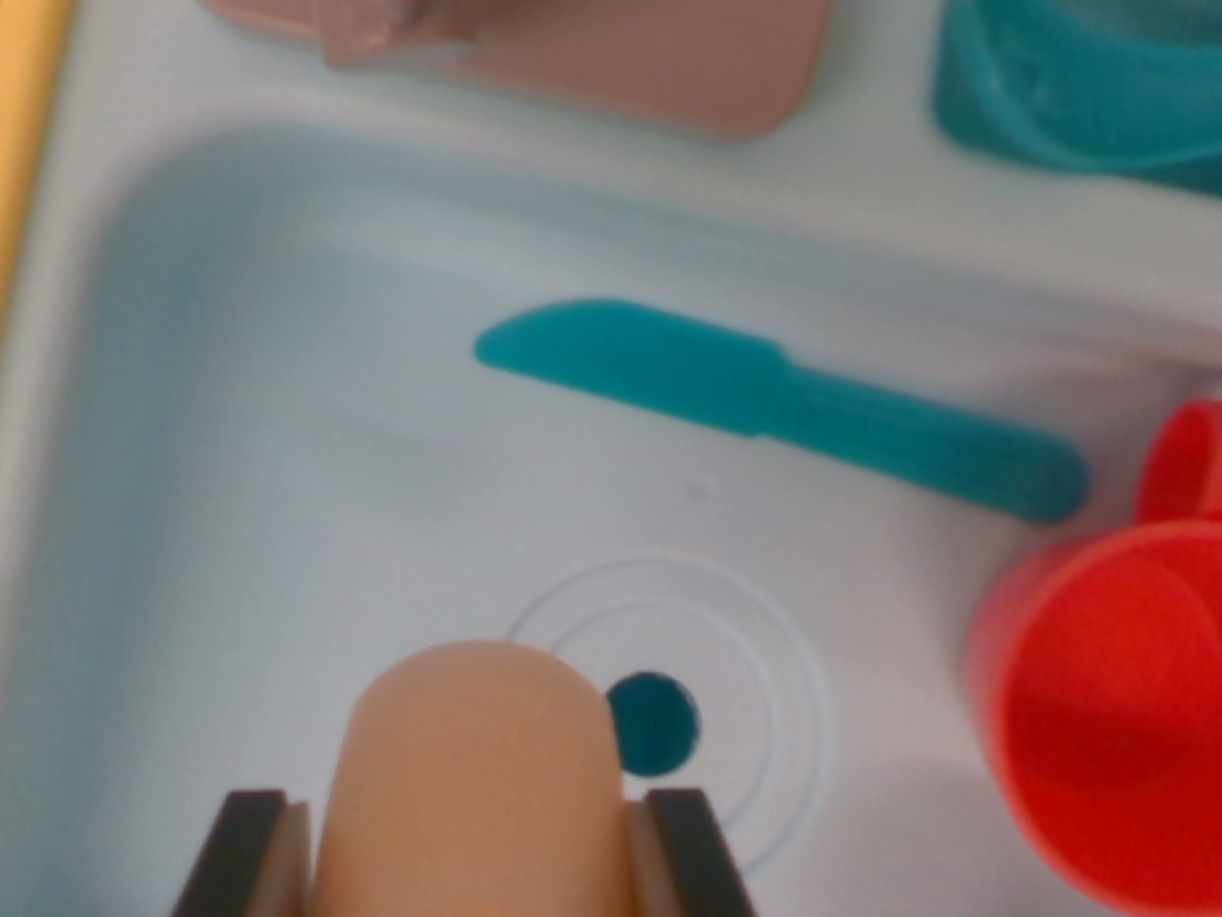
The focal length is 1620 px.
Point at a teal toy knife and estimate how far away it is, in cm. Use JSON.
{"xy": [622, 352], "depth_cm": 28.3}
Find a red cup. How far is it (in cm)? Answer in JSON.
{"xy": [1140, 652], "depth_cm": 27.7}
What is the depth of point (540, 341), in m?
0.283
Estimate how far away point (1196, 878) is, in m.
0.248
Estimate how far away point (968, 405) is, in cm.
28.1
